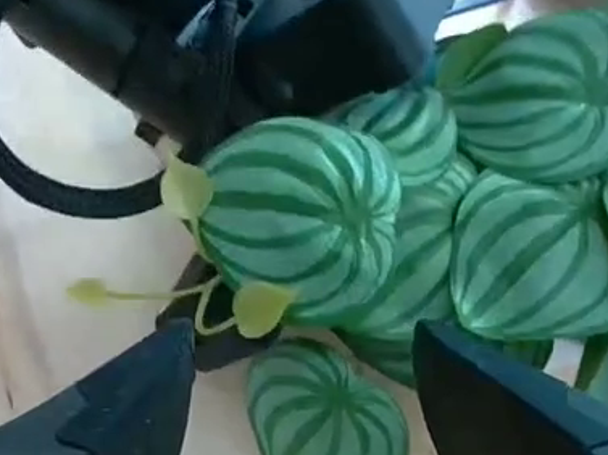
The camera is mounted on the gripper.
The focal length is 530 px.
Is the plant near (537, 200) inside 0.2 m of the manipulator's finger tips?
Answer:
yes
